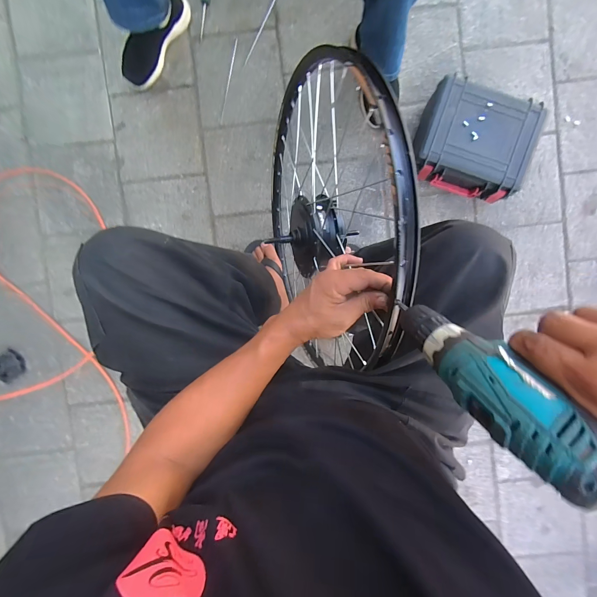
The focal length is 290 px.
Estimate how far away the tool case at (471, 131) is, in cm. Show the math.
Endpoints: (419, 119), (532, 157)
Physical size ≈ 30.5 cm
Size in the image = sqrt((532 - 419)^2 + (157 - 119)^2) = 119 px
Depth = focal length * physical size / size in the image = 290 * 30.5 / 119 = 74.3 cm
